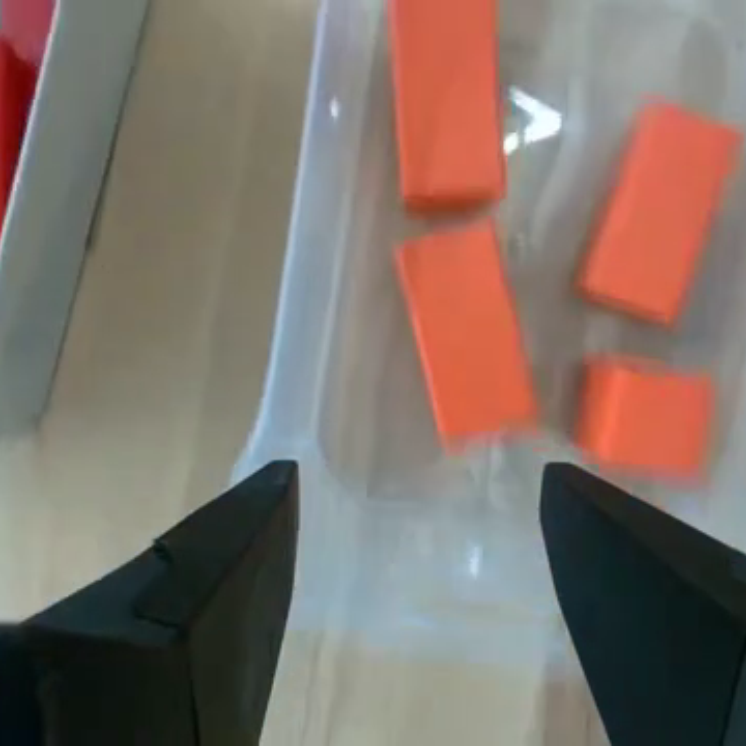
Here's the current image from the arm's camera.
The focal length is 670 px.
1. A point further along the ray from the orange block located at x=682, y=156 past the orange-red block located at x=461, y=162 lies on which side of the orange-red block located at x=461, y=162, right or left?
left
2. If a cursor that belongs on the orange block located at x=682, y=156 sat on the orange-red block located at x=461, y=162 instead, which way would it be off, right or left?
left
